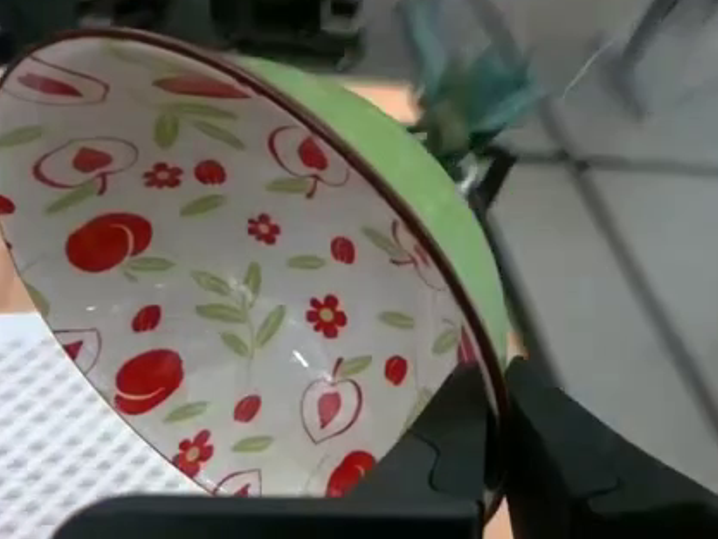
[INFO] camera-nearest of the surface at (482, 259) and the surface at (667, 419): The surface at (482, 259).
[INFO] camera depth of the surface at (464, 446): 2.7 inches.
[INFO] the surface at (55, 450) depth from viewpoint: 12.1 inches.
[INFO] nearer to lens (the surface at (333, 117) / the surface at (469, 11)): The surface at (333, 117).
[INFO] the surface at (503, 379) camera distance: 3.4 inches.
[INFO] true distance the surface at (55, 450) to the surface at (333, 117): 11.4 inches.
